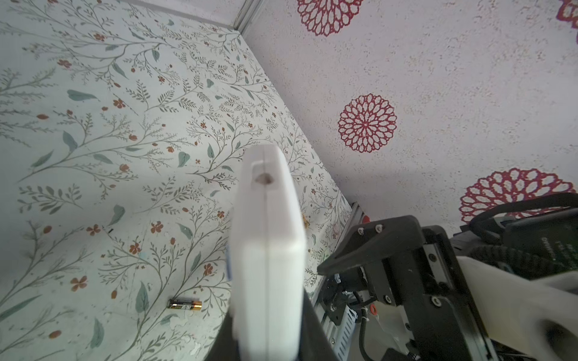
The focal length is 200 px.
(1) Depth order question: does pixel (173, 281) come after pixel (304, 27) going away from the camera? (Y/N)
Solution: N.
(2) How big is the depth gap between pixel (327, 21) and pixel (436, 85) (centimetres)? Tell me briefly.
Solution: How much farther pixel (327, 21) is than pixel (436, 85) from the camera: 8.9 centimeters.
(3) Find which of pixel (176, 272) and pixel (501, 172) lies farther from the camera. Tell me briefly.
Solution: Of pixel (176, 272) and pixel (501, 172), the more distant from the viewpoint is pixel (501, 172).
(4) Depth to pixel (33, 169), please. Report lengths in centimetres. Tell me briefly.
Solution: Relative to the camera, pixel (33, 169) sits at a depth of 23.3 centimeters.
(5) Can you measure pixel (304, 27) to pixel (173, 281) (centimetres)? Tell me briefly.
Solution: In the real scene, pixel (304, 27) and pixel (173, 281) are separated by 73.1 centimeters, point to point.
